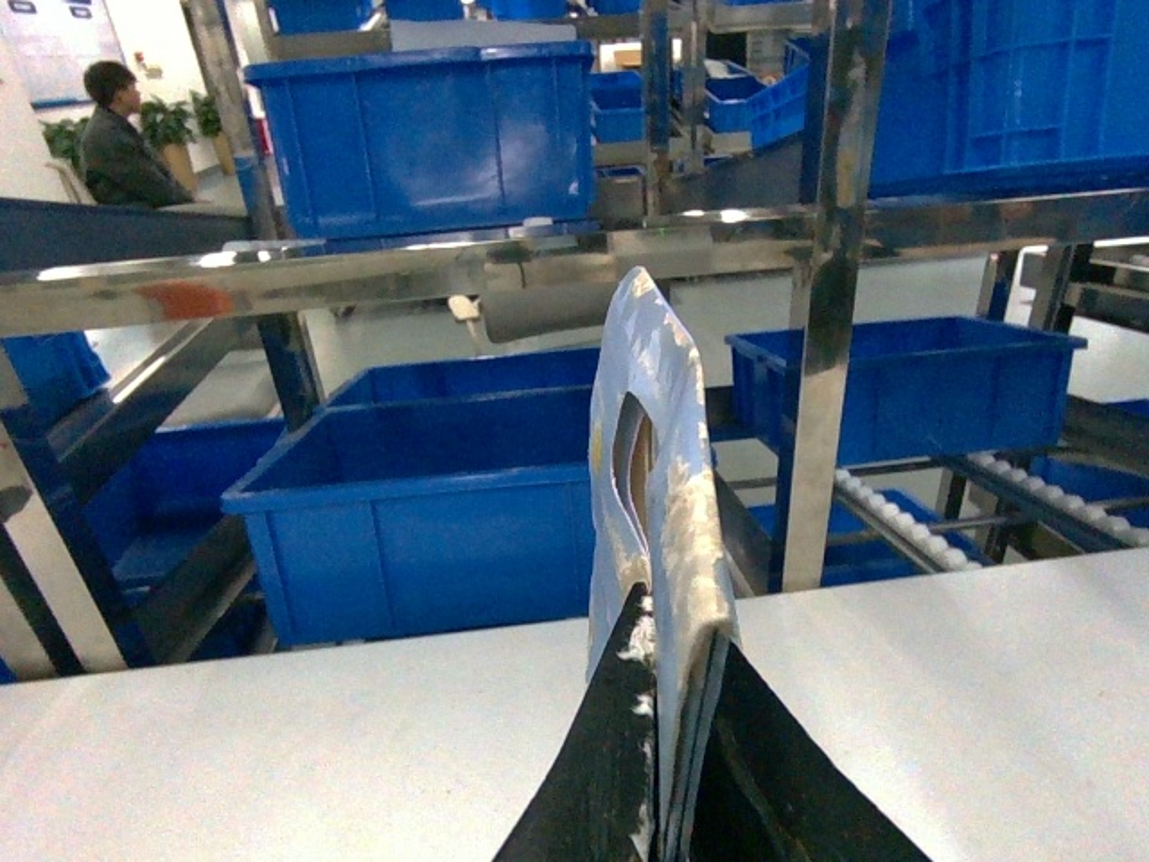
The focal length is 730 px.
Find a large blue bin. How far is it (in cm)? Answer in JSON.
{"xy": [453, 139], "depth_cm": 73.0}
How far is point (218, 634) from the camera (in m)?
0.823
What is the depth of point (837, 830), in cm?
6.0
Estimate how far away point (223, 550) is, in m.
0.922
